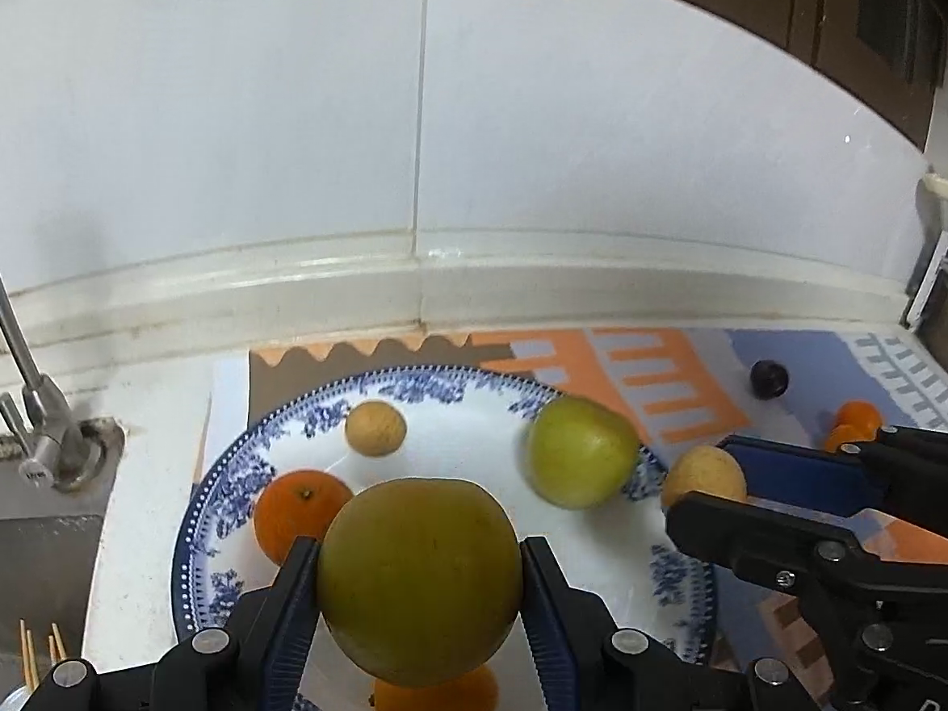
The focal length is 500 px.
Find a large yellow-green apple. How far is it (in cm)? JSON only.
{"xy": [419, 582], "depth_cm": 9.0}
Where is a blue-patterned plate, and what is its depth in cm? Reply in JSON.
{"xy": [232, 487], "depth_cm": 20.1}
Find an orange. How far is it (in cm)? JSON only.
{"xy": [438, 705], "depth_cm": 12.7}
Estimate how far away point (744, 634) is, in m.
0.164
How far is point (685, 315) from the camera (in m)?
0.356
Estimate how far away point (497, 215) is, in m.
0.296
